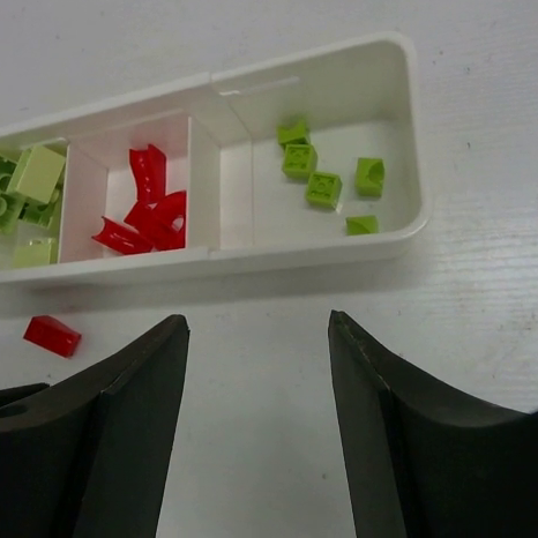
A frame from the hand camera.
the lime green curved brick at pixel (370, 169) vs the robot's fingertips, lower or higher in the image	Higher.
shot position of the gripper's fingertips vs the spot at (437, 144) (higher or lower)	Lower.
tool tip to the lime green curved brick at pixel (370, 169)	13 cm.
